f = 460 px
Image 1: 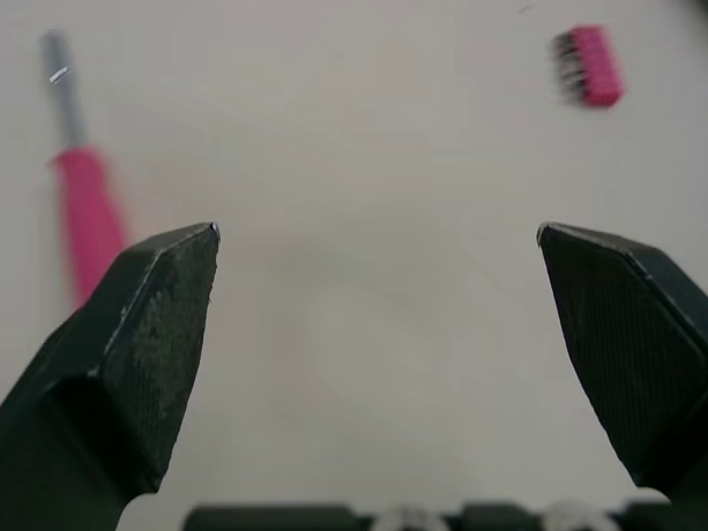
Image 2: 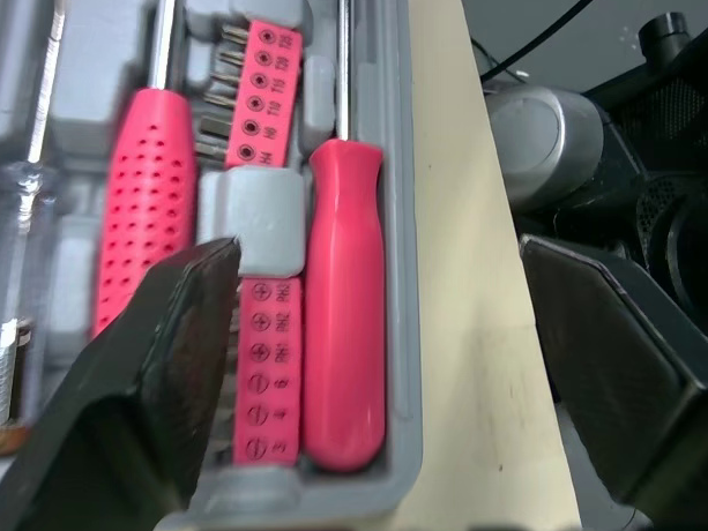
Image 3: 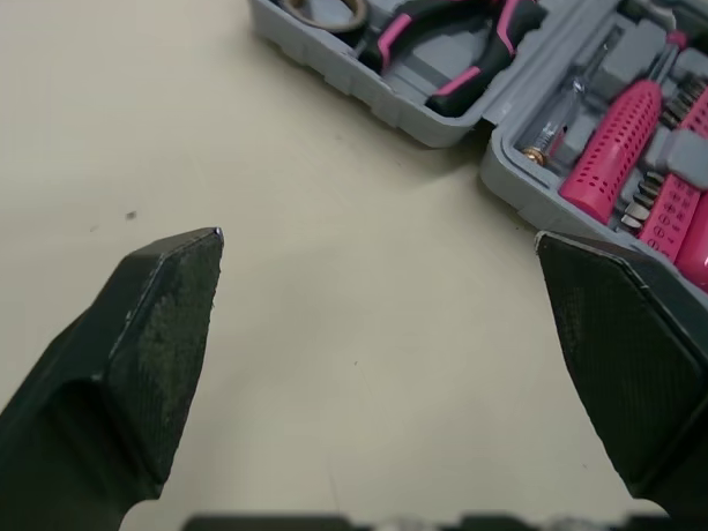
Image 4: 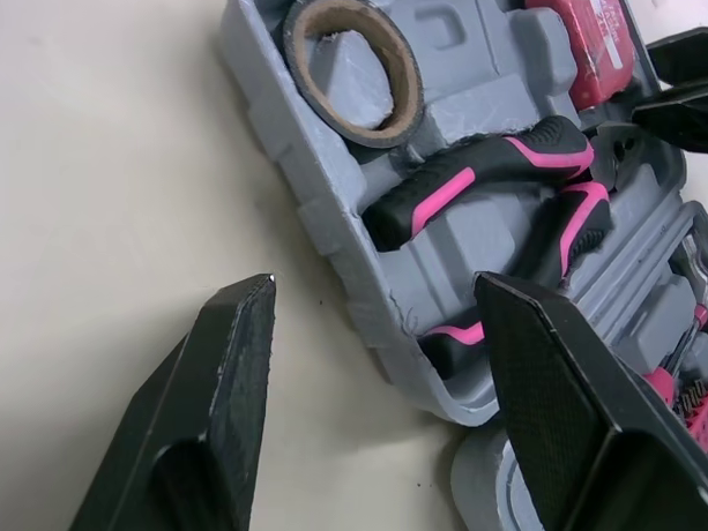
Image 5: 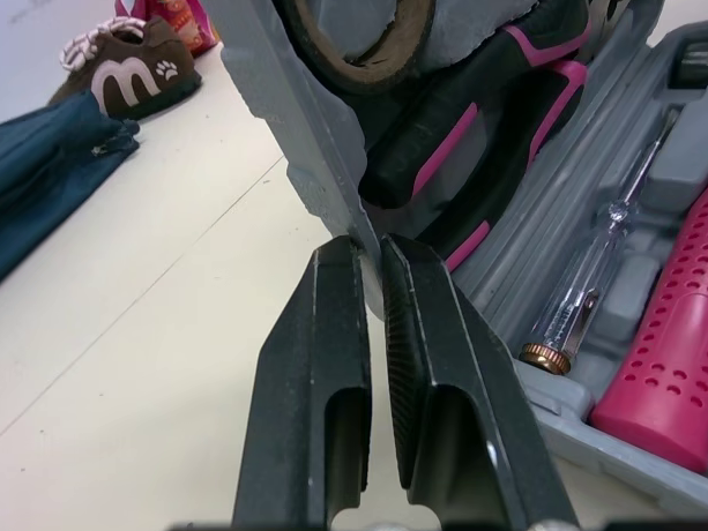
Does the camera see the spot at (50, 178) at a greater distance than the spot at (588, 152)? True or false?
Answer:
true
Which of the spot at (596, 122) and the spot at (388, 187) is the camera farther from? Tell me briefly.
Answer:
The spot at (596, 122) lies farther out.
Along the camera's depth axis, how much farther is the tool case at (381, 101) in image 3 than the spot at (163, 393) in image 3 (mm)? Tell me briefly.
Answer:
Approximately 138 millimetres.
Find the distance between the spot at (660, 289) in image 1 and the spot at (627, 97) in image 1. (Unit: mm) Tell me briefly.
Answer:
I'd say 226 millimetres.
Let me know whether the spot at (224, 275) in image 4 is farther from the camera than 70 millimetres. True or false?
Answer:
true
